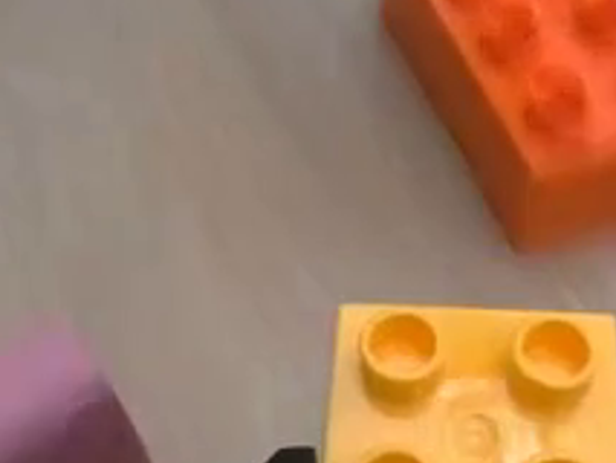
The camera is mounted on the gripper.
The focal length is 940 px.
Input: How far into the scene is the spot at (30, 345), counting from the camera (mm)?
Output: 111 millimetres
Input: the spot at (461, 108) vs the spot at (229, 444), which is further away
Output: the spot at (461, 108)
Input: Report the depth value at the spot at (394, 435). Answer in mm.
Output: 96 millimetres
Input: Does the spot at (600, 91) lie beyond 200 millimetres of the camera? True or false?
Output: false
